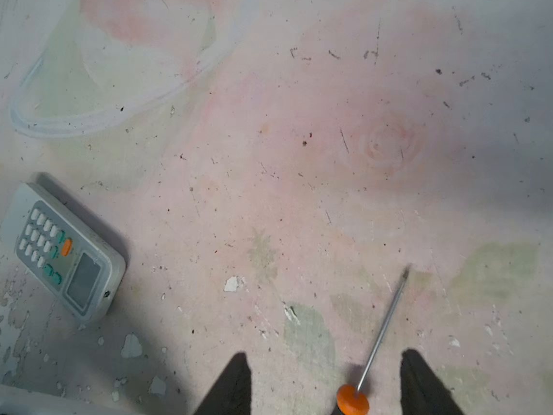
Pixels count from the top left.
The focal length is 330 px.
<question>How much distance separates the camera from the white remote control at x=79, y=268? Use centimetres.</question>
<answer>25.7 centimetres</answer>
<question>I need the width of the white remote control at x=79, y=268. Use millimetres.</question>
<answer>61 millimetres</answer>
